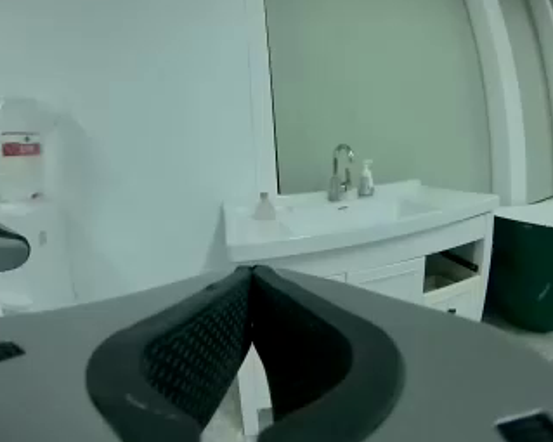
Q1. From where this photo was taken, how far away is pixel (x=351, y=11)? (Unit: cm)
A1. 115.6

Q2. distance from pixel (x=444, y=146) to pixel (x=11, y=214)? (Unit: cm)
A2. 236.4

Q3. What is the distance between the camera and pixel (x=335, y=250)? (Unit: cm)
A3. 80.9

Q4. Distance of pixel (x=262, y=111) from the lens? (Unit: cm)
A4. 109.7

